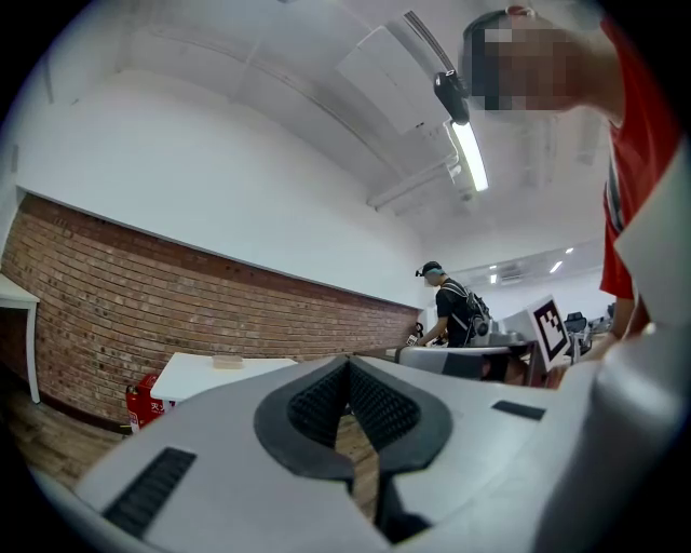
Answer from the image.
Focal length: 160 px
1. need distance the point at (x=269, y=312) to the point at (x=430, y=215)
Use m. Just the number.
3.527
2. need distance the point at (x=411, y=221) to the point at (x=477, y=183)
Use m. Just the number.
1.675
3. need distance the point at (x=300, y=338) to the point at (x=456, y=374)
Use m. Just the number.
1.509
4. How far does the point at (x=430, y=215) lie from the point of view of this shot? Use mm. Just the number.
3192
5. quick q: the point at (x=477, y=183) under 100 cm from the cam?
no
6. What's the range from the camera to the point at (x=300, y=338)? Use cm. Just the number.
143.7
